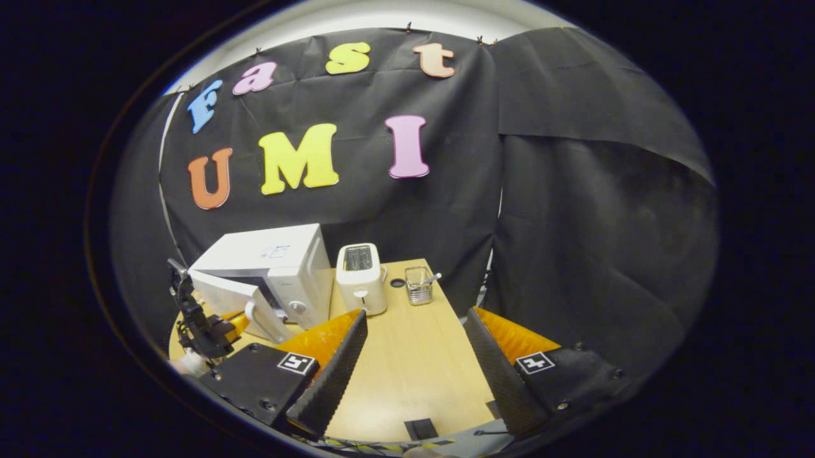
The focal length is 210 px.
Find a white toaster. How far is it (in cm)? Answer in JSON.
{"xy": [360, 277], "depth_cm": 50.7}
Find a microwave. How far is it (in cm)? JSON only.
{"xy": [267, 264], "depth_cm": 38.8}
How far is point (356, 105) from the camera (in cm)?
67.1
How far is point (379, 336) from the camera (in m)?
0.48
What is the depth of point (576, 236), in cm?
54.6
